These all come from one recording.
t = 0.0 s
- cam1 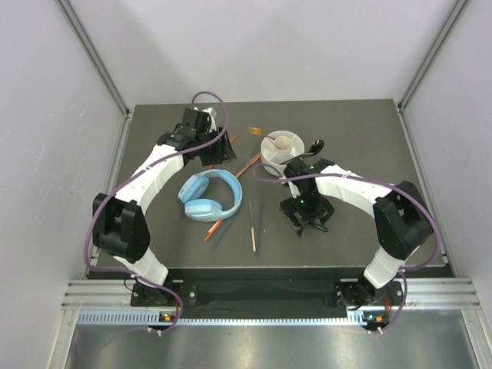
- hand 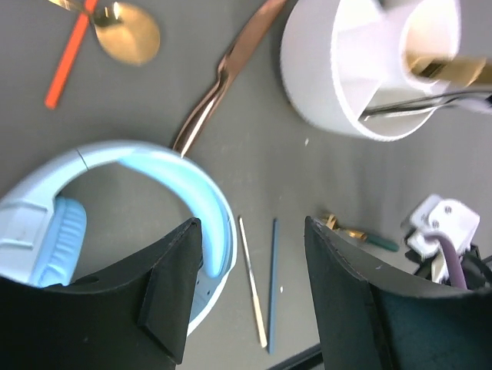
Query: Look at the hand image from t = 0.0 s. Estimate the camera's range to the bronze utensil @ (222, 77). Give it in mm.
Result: 278mm.
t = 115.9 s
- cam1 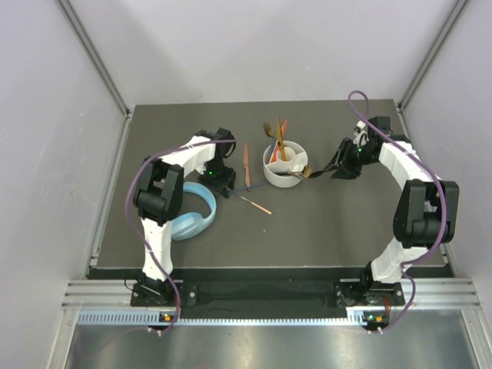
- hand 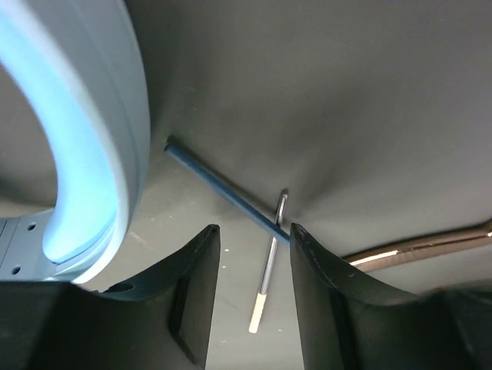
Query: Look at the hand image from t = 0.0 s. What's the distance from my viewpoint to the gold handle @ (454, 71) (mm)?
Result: 221mm.
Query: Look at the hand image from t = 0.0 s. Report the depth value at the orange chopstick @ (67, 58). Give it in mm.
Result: 220mm.
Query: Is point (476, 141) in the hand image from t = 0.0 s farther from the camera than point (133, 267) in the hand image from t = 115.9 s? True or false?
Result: True.
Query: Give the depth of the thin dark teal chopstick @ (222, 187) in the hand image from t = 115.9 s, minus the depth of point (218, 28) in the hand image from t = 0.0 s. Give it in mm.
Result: -130mm.
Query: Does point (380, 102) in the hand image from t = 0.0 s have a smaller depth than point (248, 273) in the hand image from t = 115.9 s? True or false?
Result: False.
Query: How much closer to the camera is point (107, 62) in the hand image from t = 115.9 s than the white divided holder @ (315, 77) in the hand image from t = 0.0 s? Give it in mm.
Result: 174mm.
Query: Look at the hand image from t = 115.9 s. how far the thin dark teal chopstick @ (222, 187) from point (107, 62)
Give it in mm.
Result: 79mm.
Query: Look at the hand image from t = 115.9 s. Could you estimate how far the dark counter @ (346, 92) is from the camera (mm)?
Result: 103mm.
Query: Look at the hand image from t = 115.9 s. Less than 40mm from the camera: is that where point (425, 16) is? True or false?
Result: False.
